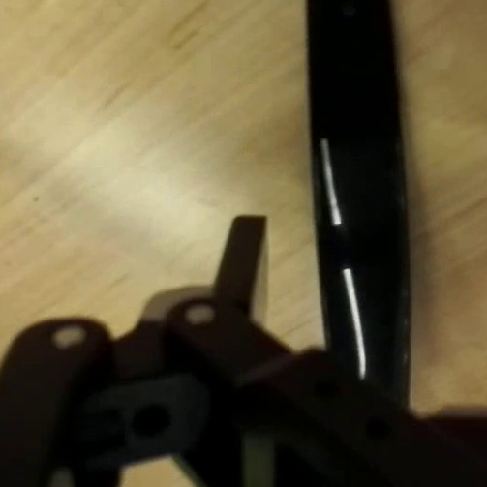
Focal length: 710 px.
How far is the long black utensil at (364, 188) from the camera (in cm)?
16.6
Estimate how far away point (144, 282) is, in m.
0.191
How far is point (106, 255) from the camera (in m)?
0.187
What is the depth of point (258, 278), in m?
0.131
